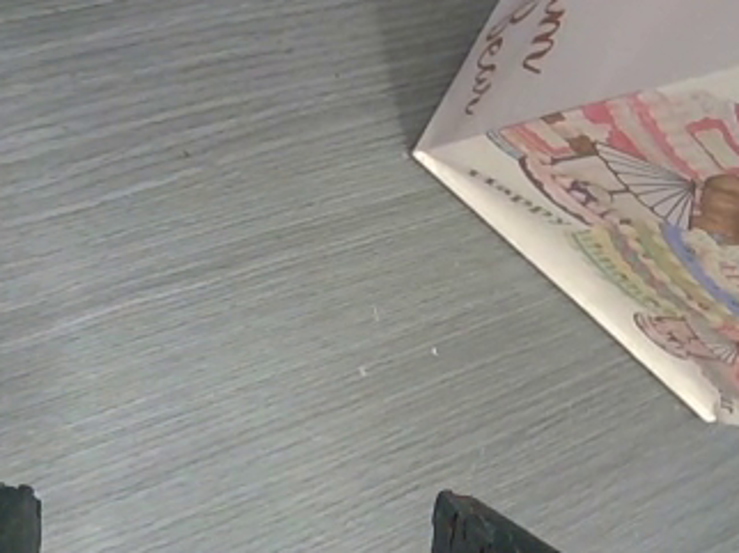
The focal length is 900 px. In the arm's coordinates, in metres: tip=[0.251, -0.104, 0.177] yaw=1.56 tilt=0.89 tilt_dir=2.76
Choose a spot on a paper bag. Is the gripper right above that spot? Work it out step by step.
Paper bag: pixel (712, 108)
Spot straight below the gripper: (33, 417)
Error right in the image ~ 0.157 m
Error up in the image ~ 0.089 m
Image right, in the arm's axes = (cos(yaw), sin(yaw)) = (cos(1.56), sin(1.56)) = (0.011, 1.000)
Image up, in the arm's axes = (-sin(yaw), cos(yaw)) = (-1.000, 0.011)
Move = error right * image right + error up * image up = 0.157 * (0.011, 1.000) + 0.089 * (-1.000, 0.011) = (-0.087, 0.158) m
New position = tip + move = (0.251, -0.104) + (-0.087, 0.158) = (0.164, 0.054) m
Length of the move = sqrt((-0.087)**2 + 0.158**2) = 0.180 m
Lined up (within 0.02 m)? 0.180 >= 0.02, so no
